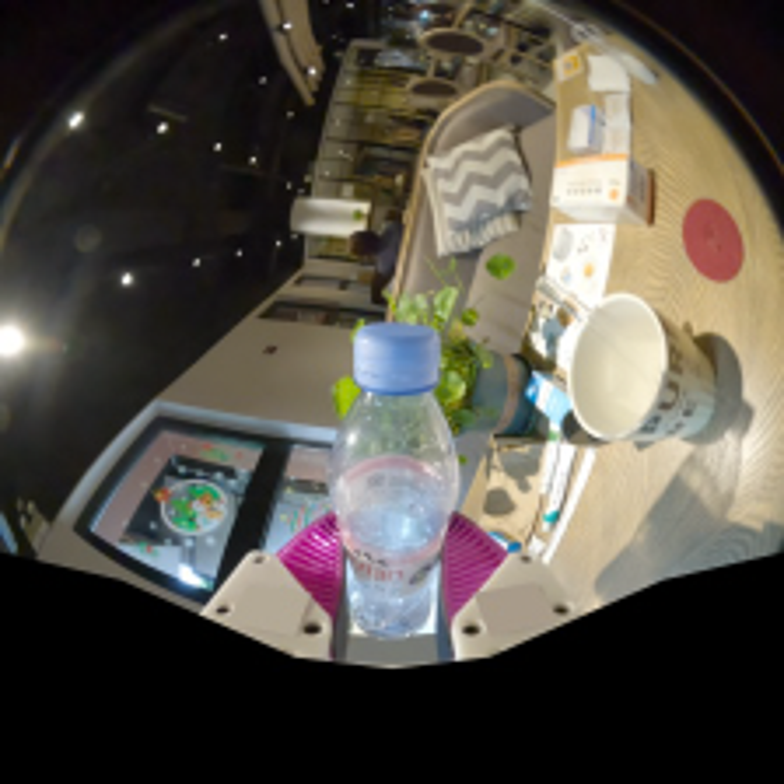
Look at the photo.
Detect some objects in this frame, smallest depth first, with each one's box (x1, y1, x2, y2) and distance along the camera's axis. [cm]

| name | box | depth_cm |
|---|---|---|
| green potted plant | [332, 256, 528, 434] | 38.9 |
| gray chevron pillow | [427, 126, 532, 231] | 88.1 |
| gray chevron pillow | [420, 168, 522, 259] | 113.9 |
| framed display screen | [77, 416, 329, 602] | 119.5 |
| framed display screen | [259, 301, 385, 329] | 402.5 |
| white lamp shade | [290, 196, 371, 238] | 435.5 |

